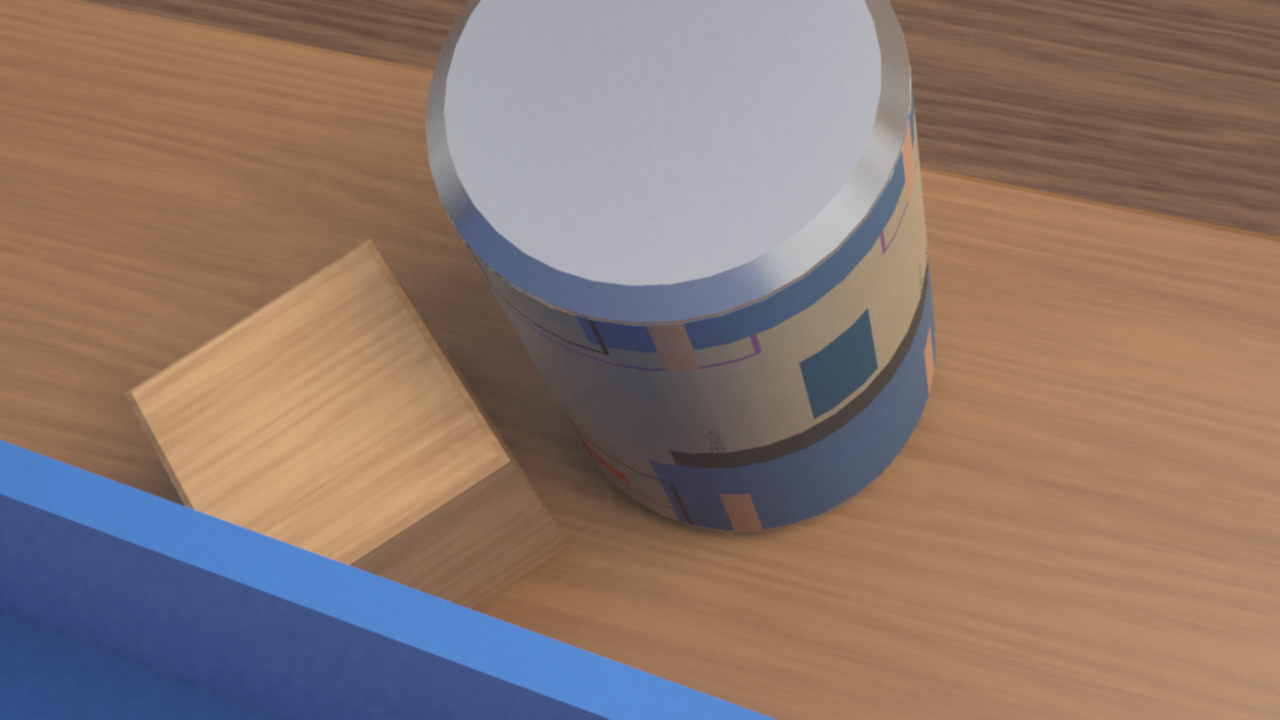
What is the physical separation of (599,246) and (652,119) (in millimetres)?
22

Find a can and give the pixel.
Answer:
(700, 237)

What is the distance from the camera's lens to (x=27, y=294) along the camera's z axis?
0.432 meters

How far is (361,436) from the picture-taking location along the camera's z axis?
347mm

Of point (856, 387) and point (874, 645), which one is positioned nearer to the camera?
point (856, 387)

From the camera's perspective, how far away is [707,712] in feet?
0.653

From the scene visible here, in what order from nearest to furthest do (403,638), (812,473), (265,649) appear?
(403,638)
(265,649)
(812,473)

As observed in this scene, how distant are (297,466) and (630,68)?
3.86 inches

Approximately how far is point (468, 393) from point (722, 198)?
0.268 ft

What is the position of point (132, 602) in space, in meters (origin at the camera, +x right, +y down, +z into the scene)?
(-0.071, 0.034, 0.279)

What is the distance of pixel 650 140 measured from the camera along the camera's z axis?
0.963ft

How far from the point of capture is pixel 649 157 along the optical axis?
292 millimetres

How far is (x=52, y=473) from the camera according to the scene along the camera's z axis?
0.222 m

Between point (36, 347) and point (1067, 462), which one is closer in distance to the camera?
point (1067, 462)

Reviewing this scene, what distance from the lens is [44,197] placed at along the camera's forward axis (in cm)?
44.1

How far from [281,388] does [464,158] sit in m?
0.076

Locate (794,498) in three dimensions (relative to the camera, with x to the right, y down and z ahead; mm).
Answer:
(28, 25, 365)

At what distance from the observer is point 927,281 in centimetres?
35.0
